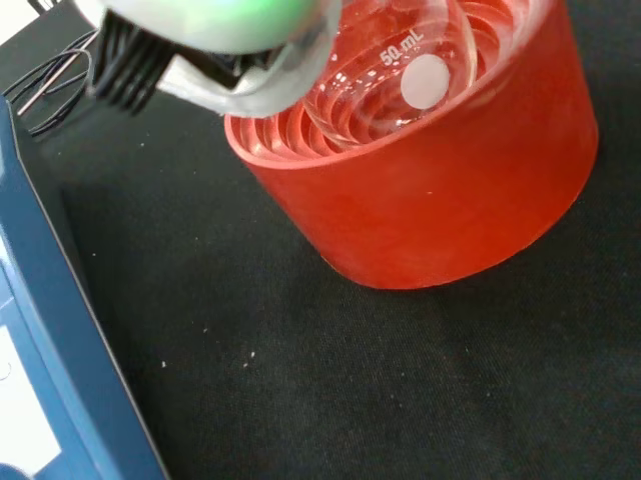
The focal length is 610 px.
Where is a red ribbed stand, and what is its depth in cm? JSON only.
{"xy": [426, 205], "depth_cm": 14.1}
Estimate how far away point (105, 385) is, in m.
0.151
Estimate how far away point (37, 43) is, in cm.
55.6
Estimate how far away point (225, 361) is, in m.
0.183
